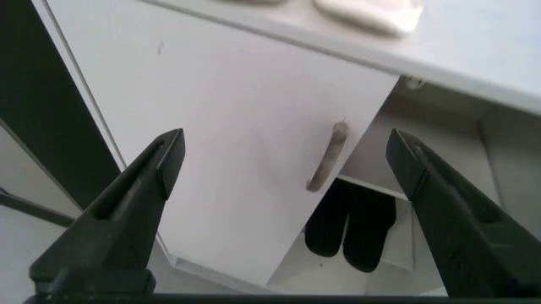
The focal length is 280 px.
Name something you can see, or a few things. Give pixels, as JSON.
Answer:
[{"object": "handle", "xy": [327, 156]}]

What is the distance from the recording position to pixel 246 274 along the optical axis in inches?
27.58

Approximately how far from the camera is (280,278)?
0.702m

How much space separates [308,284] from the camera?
68.4cm

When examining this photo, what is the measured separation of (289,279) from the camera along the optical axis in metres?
0.699

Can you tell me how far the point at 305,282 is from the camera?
27.02 inches
